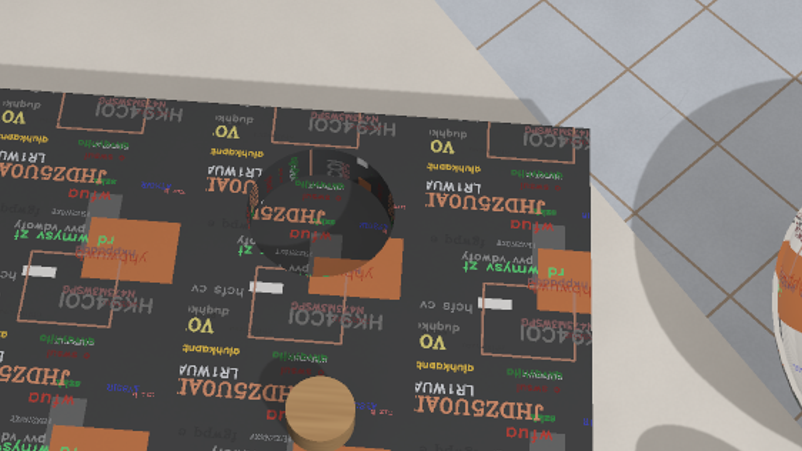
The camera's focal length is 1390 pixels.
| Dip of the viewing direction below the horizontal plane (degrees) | 60° |
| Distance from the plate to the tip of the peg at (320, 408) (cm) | 0.7 centimeters |
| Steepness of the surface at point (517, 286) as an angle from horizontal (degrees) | 0° |
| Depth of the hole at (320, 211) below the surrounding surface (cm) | 1.2 centimeters |
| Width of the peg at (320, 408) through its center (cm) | 1.6 centimeters |
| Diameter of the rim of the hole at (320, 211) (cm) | 3.6 centimeters |
